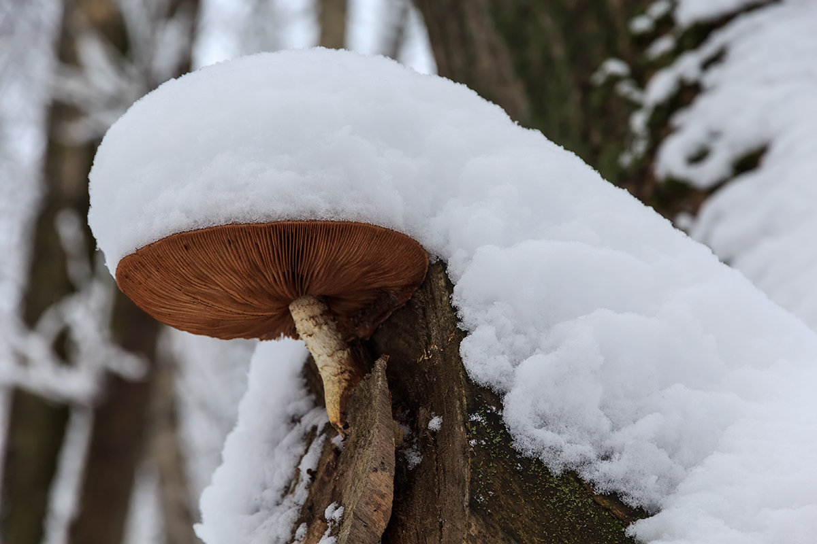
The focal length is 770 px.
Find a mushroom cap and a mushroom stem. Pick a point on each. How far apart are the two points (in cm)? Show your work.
Mushroom cap: at (273, 277), depth ≈ 19.8 cm
Mushroom stem: at (327, 355), depth ≈ 20.4 cm
Difference in the image plane ≈ 2.4 cm
Depth difference = 20.4 - 19.8 = 0.6 cm
Distance = √(difference in the image plane² + depth difference²) = √(2.4² + 0.6²) = 2.5 cm
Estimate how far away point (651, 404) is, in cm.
17.7
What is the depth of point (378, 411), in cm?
18.1
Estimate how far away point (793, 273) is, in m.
0.280
